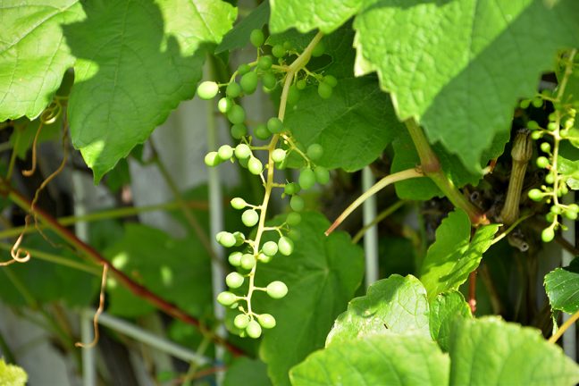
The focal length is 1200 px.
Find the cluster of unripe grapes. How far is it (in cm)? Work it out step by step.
Pixel: (256, 166)
Opposite edges: (254, 335), (262, 32)
Span in pixels = √((262 − 254)² + (335 − 32)²) = 303 px
True span ≈ 14.5 cm
Depth = focal length × true span / span in pixels = 1200 × 14.5 / 303 = 57.4 cm
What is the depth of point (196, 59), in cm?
61.4
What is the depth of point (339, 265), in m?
0.68
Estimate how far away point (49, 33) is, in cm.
63.1
